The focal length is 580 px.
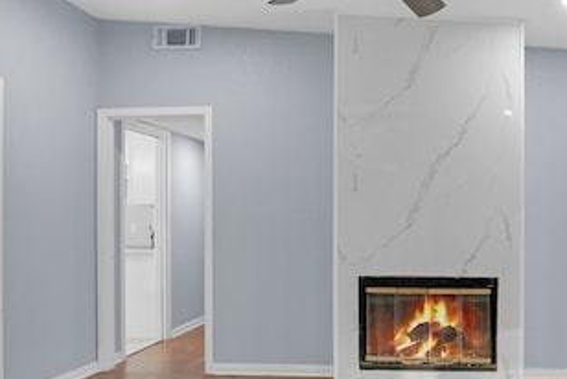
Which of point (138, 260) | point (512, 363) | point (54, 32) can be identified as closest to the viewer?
point (512, 363)

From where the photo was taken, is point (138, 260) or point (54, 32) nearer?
point (54, 32)

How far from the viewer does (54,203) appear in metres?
4.60

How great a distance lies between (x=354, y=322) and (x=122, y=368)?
87.2 inches

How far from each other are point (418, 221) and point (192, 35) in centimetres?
241

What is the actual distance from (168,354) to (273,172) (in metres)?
2.12

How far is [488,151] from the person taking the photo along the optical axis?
12.9 ft

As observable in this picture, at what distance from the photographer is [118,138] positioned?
536cm

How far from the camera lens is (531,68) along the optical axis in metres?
4.51

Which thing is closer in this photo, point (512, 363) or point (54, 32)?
point (512, 363)

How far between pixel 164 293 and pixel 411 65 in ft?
12.0

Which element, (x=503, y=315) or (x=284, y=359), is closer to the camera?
(x=503, y=315)

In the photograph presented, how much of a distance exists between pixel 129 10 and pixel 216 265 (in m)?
2.02

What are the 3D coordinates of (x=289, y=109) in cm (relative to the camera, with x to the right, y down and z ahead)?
(8, -64, 488)

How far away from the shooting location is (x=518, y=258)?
12.6ft

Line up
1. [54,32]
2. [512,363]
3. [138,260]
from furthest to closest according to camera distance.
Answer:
[138,260] > [54,32] > [512,363]

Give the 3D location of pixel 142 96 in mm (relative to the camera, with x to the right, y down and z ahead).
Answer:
(-1095, -731, 5125)

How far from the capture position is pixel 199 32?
5029 mm

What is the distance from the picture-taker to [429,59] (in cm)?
407

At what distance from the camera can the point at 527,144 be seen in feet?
14.6

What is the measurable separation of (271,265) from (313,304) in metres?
0.47

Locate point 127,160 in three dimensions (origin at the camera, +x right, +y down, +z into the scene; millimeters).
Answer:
(-1536, -264, 6431)

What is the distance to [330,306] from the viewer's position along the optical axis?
4.65 m
